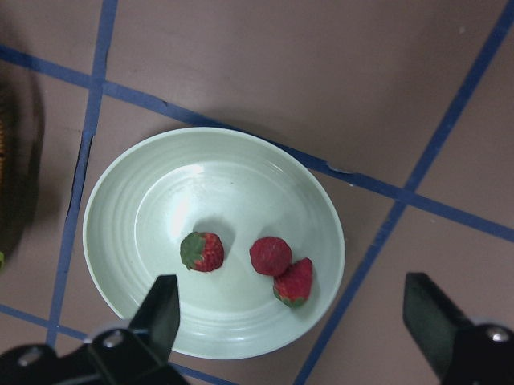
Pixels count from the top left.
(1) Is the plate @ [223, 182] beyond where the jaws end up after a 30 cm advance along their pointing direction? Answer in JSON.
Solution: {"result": false}
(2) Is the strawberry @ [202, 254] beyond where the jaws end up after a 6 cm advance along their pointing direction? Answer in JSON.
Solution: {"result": true}
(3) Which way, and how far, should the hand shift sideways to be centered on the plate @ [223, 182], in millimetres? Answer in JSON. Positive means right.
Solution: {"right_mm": -43}
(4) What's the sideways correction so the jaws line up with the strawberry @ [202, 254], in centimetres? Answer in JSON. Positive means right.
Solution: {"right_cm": -5.7}
